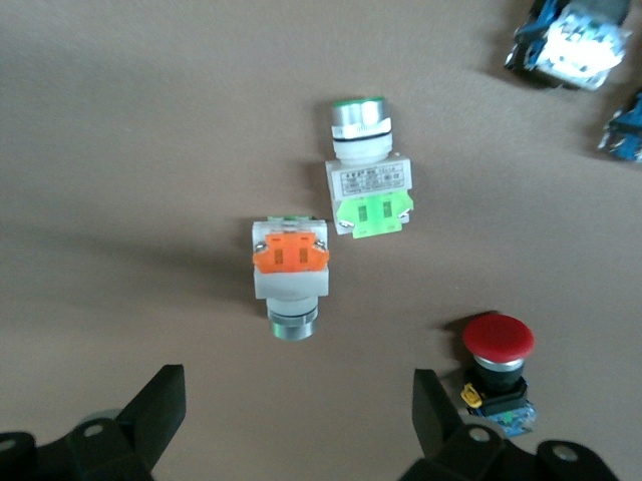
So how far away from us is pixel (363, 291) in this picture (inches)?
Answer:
9.0in
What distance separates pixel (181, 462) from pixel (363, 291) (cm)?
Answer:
17.5cm
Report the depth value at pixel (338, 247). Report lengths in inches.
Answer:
8.6in
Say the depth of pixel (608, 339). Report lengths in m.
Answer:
0.260m
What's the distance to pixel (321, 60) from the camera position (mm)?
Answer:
181mm
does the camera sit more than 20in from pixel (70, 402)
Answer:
no
